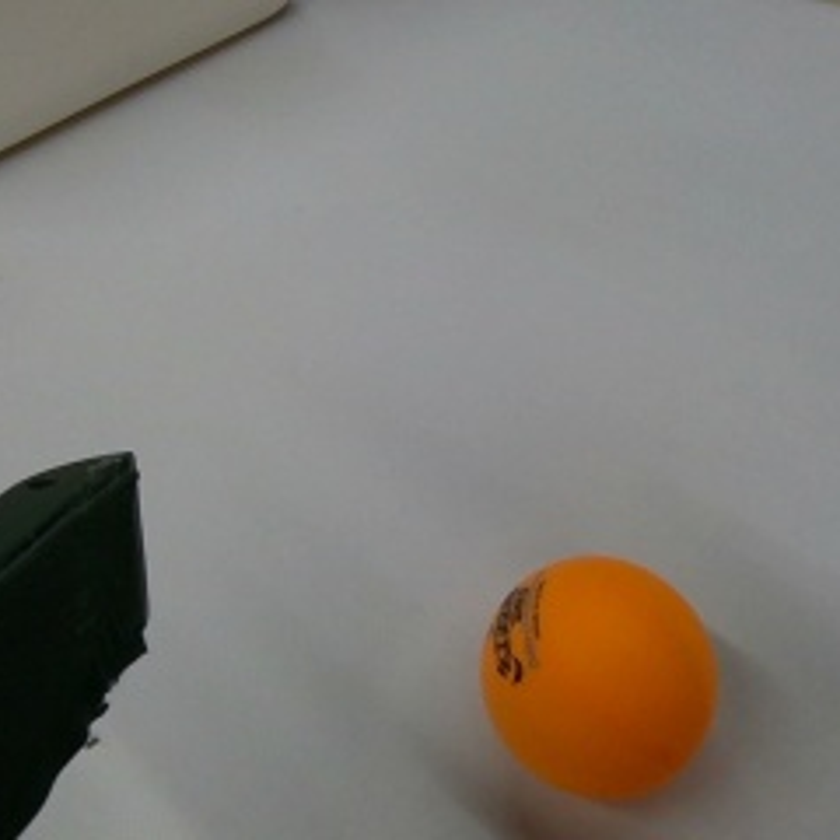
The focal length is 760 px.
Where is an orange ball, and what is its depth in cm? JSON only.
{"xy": [600, 663], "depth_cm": 11.7}
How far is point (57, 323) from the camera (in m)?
0.24
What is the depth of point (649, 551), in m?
0.17
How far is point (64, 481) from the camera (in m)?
0.07
